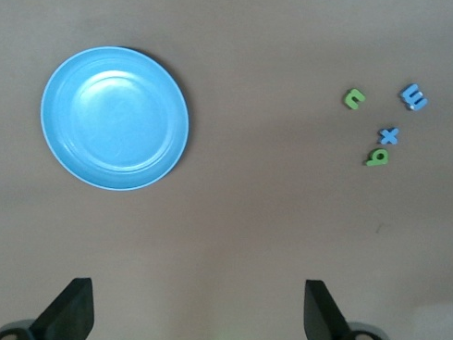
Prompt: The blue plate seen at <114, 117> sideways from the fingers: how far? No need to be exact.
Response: 6in to the left

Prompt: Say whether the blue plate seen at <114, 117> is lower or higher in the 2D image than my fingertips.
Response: higher

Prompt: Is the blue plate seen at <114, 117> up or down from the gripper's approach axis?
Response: up

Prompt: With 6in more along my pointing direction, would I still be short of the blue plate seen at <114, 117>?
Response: yes

